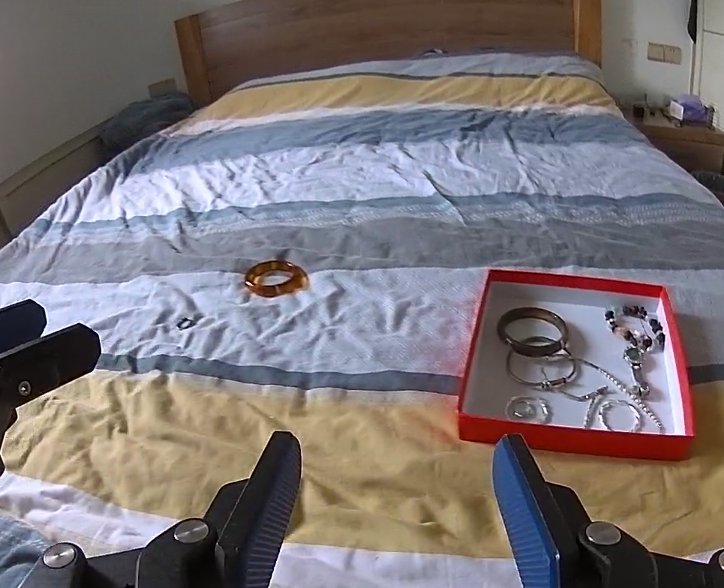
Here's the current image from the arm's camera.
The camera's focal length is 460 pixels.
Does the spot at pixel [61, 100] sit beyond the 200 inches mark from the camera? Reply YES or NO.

NO

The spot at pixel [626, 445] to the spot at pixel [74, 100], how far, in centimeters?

Approx. 238.5 centimeters

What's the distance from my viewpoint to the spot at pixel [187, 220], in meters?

Approx. 0.865 meters

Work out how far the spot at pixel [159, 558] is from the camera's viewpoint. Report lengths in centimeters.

Approx. 7.0 centimeters

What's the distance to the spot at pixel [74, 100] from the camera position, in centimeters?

Approx. 175.2 centimeters

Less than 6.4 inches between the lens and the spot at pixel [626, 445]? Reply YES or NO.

NO

